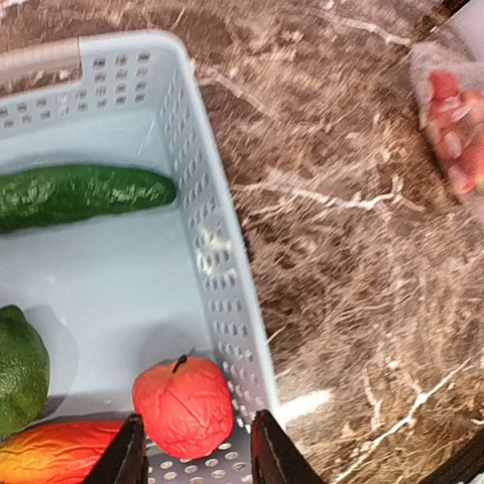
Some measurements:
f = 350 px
In the camera view, which side of the cucumber, right or left, faces away from the gripper? Left.
Seen from the camera, to align the gripper with the cucumber, should I move the cucumber left or right? Right.
